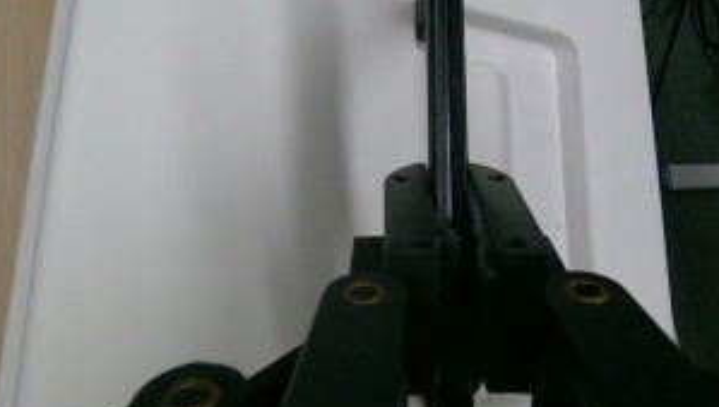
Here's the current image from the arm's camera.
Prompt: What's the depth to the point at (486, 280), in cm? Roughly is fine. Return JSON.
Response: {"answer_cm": 8}

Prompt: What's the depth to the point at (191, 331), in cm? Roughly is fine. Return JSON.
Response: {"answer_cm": 18}

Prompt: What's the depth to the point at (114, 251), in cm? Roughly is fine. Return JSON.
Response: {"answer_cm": 17}

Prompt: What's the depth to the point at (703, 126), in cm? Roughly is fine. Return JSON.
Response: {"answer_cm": 135}

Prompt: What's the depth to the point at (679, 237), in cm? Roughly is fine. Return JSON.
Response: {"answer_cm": 127}

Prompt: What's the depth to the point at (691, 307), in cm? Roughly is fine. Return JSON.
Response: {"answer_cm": 125}

